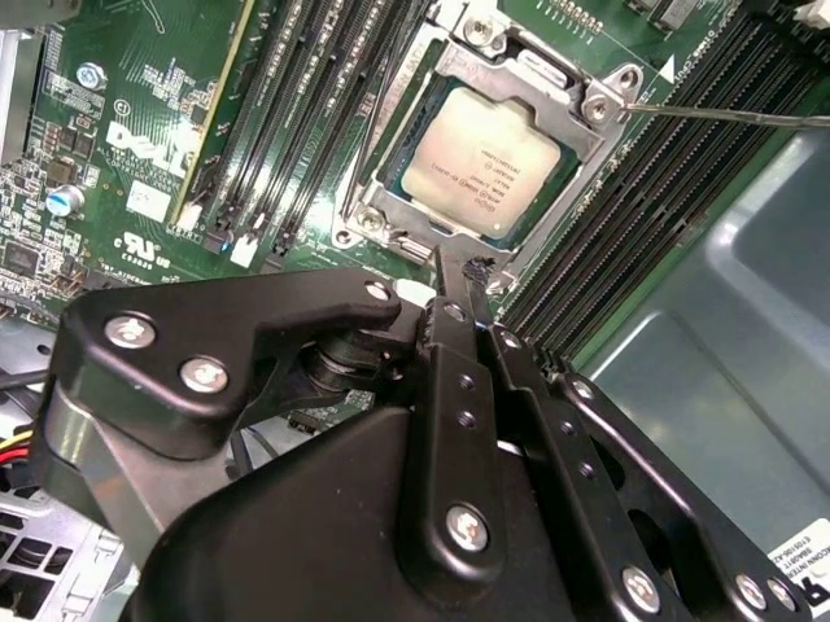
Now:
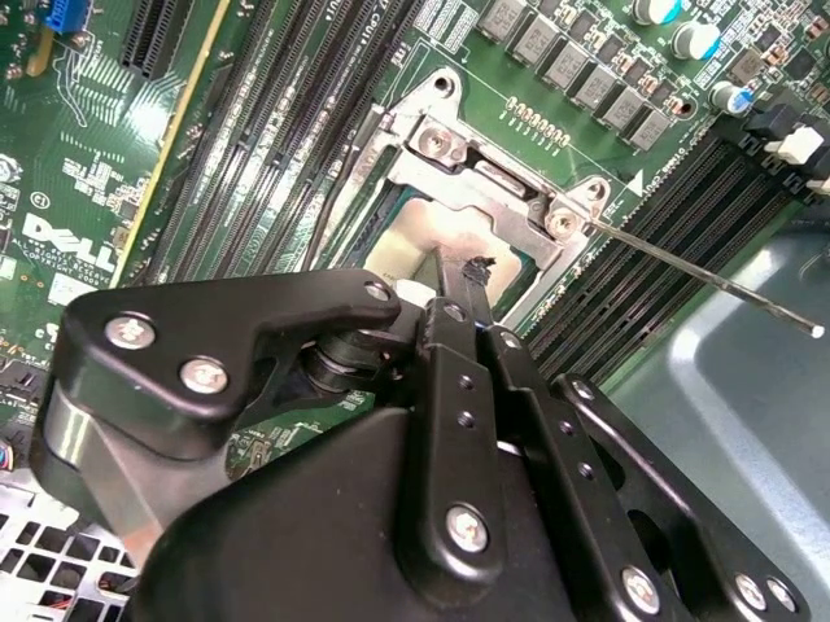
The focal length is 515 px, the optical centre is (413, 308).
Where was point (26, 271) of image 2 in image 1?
[108, 179]
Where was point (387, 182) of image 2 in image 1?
[434, 74]
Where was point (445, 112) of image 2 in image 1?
[485, 3]
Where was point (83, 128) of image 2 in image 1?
[161, 35]
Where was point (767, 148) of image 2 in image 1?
[796, 16]
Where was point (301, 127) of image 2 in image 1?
[354, 24]
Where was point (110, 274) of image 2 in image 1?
[182, 179]
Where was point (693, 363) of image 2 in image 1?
[735, 254]
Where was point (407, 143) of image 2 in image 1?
[453, 33]
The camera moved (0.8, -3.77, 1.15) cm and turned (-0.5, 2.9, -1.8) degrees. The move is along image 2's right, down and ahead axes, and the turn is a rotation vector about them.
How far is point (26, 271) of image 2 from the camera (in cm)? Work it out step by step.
Match in image 1: (108, 179)
Lens distortion: small
With the camera's turn undone = (108, 179) rotated by (0.5, -2.9, 1.8) degrees = (75, 160)
Disparity in y = 160 - 271 = -111 px
Pixels from centre = 160 - 308 = -148 px
Depth = (focal length * move down - pixels from centre * move ahead) / disparity = (515 * (-3.77) - (-148) * 1.15) / (-111) = (-1941.55 - (-170.2)) / (-111) = -1771.35 / (-111) = 16.0 cm
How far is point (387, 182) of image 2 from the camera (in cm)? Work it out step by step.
Match in image 1: (434, 74)
Lens distortion: small
With the camera's turn undone = (434, 74) rotated by (0.5, -2.9, 1.8) degrees = (415, 69)
Disparity in y = 69 - 182 = -113 px
Pixels from centre = 69 - 308 = -239 px
Depth = (focal length * move down - pixels from centre * move ahead) / disparity = (515 * (-3.77) - (-239) * 1.15) / (-113) = (-1941.55 - (-274.85)) / (-113) = -1666.7 / (-113) = 14.7 cm
